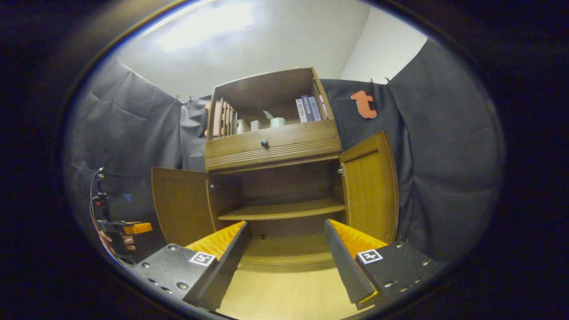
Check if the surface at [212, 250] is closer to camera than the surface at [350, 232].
Yes.
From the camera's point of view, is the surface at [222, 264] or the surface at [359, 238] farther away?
surface at [359, 238]
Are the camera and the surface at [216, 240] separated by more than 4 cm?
Yes.
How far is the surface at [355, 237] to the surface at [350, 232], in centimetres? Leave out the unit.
1.0
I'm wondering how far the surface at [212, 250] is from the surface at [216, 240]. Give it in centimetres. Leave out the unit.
1.7
